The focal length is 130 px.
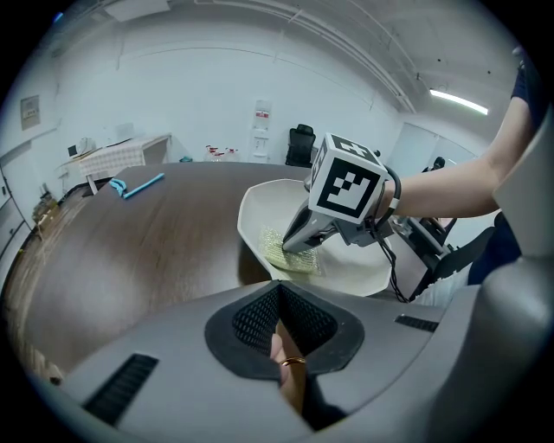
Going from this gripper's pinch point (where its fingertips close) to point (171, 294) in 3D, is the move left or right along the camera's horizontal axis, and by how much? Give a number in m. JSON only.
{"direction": "left", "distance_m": 0.181}

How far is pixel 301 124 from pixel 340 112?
111.4cm

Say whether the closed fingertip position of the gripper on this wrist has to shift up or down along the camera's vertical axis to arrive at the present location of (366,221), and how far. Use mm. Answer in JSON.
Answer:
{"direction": "up", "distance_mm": 48}

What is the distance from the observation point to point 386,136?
10.411 ft

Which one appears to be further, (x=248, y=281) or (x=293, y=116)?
(x=293, y=116)

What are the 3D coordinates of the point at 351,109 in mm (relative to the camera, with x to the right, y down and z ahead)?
(1741, -2663, 2417)

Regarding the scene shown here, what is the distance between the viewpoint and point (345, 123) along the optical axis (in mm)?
2604

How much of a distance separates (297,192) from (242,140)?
7.826 ft

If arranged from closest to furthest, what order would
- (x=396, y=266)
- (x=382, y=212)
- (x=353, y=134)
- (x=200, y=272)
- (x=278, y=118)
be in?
(x=382, y=212)
(x=200, y=272)
(x=396, y=266)
(x=278, y=118)
(x=353, y=134)

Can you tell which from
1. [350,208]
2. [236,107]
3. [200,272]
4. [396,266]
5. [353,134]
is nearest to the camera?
[350,208]

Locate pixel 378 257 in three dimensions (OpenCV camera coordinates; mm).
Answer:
(212, 85, 236)

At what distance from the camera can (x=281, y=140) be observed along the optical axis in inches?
95.20

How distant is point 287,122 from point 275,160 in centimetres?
81.1

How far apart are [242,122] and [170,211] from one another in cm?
241.9

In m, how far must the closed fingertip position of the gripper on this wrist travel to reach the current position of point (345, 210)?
0.094

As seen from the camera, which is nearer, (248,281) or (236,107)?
(248,281)

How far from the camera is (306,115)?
2258 millimetres

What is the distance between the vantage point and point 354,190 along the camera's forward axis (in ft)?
0.408

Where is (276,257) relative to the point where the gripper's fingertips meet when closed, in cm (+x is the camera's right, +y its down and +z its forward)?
(-1.4, 1.7, 11.8)

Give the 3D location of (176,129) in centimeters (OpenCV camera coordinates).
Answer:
(-176.3, -151.3, 162.3)

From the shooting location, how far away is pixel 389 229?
0.575ft

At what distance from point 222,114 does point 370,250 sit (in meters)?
2.667

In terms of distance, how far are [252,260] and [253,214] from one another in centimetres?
9.4

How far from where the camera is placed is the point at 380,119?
2794mm

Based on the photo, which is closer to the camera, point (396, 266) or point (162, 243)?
point (162, 243)

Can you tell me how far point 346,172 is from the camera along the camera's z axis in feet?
0.384

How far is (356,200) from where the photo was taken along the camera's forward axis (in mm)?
129
